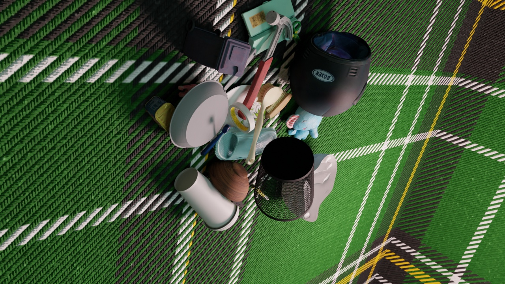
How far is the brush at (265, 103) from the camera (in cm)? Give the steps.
Opposite edges: (276, 86), (245, 162)
Real size across the line of sight ≈ 24.4 cm
Size in pixels = √((276 - 245)² + (162 - 86)²) = 82 px
Focal length ≈ 360 px
Distance from the camera = focal length × real size / size in pixels = 360 × 24.4 / 82 = 107.1 cm
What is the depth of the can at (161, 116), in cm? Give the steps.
Opposite edges: (144, 105), (168, 129)
Real size across the line of sight ≈ 8.7 cm
Size in pixels = √((168 - 144)² + (129 - 105)²) = 34 px
Distance from the camera = focal length × real size / size in pixels = 360 × 8.7 / 34 = 92.1 cm
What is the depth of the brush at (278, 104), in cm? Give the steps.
Opposite edges: (290, 93), (265, 118)
Real size across the line of sight ≈ 11.6 cm
Size in pixels = √((290 - 265)² + (118 - 93)²) = 35 px
Distance from the camera = focal length × real size / size in pixels = 360 × 11.6 / 35 = 119.3 cm
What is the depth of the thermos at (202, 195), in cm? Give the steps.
Opposite edges: (178, 174), (232, 225)
Real size across the line of sight ≈ 23.0 cm
Size in pixels = √((232 - 178)² + (225 - 174)²) = 74 px
Distance from the camera = focal length × real size / size in pixels = 360 × 23.0 / 74 = 111.9 cm
